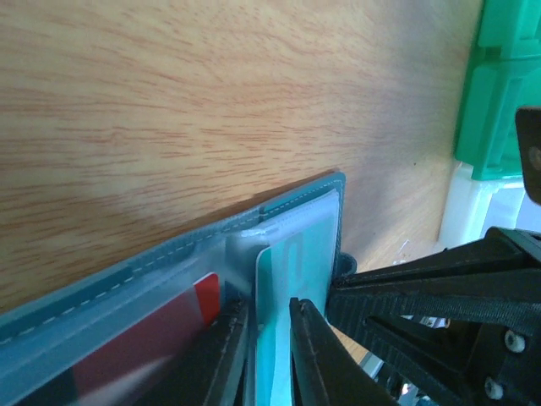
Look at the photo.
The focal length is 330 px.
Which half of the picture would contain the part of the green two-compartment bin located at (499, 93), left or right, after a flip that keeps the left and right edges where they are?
right
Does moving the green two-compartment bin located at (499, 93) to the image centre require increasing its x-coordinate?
no
